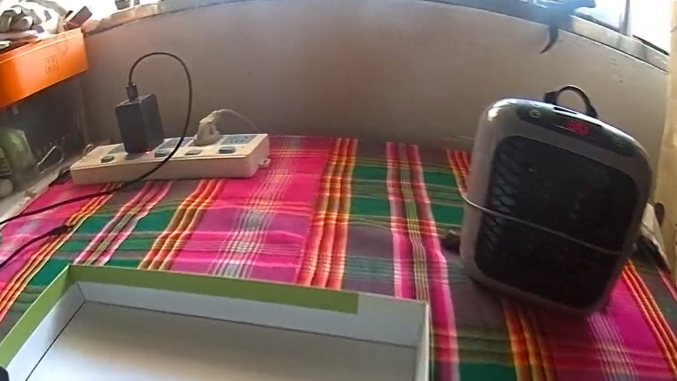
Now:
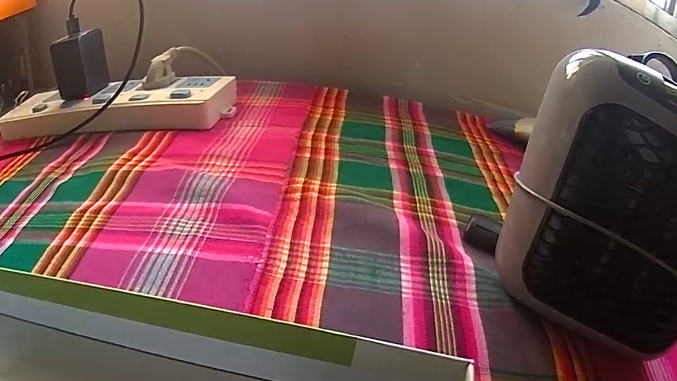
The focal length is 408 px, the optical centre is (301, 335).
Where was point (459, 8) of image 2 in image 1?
[442, 61]
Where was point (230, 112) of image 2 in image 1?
[266, 163]
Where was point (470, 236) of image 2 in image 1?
[445, 242]
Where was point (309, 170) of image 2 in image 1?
[329, 205]
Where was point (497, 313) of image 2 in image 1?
[463, 291]
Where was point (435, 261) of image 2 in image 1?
[419, 261]
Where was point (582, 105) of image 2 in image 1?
[495, 141]
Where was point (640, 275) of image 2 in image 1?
[557, 249]
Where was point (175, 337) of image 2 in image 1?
[248, 305]
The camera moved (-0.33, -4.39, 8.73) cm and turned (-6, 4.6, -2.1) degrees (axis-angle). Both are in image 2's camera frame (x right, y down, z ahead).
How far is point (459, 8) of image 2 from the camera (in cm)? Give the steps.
In image 1: (442, 61)
Lens distortion: too large to triangulate
Depth by eye ≈ 28.9 cm
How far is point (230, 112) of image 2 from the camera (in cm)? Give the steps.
In image 1: (266, 163)
Lens distortion: too large to triangulate
Depth by eye ≈ 30.7 cm
